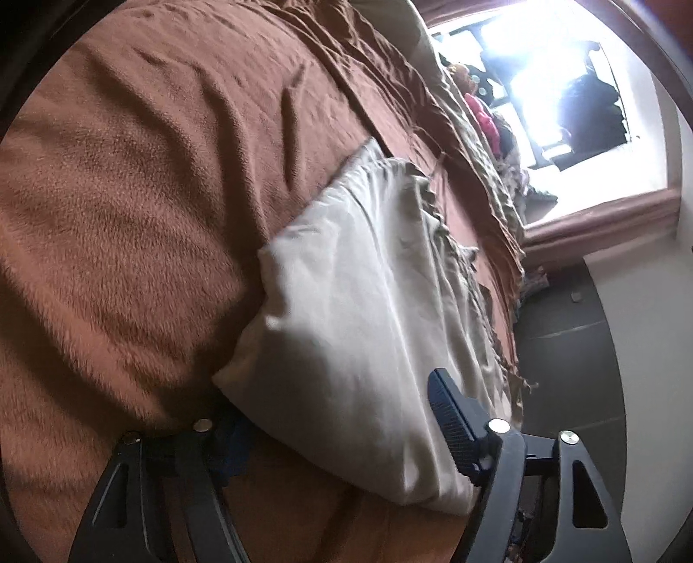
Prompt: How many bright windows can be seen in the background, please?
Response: One window

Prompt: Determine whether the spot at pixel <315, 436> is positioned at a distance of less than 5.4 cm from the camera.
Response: No

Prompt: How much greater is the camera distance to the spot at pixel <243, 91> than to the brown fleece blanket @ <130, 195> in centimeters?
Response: 6.1

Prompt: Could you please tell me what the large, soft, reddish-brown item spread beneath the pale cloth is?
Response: It is a reddish-brown blanket.

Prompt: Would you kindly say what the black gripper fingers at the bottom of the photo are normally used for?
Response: Grasping and holding objects

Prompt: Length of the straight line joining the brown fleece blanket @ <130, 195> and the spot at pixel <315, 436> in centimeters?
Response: 11.6

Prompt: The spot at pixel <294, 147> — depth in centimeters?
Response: 15.4

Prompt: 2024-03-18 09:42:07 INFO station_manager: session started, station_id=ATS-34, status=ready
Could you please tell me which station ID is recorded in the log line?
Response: The station ID recorded is ATS-34.

